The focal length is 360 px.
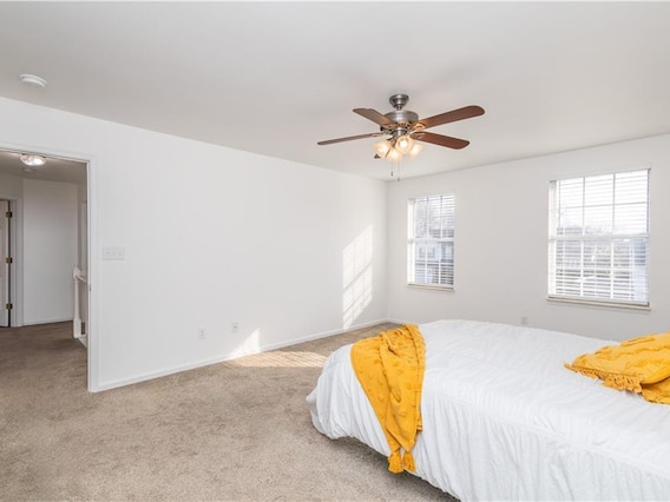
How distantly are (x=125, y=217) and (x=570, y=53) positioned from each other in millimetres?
3637

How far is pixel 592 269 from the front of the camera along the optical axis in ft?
13.8

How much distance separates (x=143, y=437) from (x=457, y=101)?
130 inches

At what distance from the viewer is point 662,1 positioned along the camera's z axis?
68.8 inches

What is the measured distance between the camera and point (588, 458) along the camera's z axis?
1.40 metres

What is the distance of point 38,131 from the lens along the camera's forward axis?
9.38 feet

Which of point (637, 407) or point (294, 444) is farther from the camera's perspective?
point (294, 444)

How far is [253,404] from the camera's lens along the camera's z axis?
9.56 ft

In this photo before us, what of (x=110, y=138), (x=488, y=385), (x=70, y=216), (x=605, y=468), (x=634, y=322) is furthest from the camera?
(x=70, y=216)

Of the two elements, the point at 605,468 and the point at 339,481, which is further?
the point at 339,481

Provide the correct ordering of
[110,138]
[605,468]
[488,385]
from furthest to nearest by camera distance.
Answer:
[110,138], [488,385], [605,468]

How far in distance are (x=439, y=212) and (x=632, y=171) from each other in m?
2.25

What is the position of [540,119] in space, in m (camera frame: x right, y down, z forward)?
(1.80, -1.15, 3.26)

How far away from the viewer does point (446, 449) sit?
1759mm

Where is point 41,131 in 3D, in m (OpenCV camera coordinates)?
(-2.40, -0.98, 2.88)

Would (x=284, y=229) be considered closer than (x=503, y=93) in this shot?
No

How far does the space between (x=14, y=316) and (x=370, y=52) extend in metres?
6.68

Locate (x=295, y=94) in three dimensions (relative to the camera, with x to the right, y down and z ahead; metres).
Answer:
(-0.29, -1.15, 2.67)

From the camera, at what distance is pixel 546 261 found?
4481 millimetres

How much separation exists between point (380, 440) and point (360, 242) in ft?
12.5

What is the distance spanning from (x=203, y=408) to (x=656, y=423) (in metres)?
2.74

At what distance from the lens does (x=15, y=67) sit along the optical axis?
225cm

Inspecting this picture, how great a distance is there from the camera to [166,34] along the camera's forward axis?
1924 millimetres
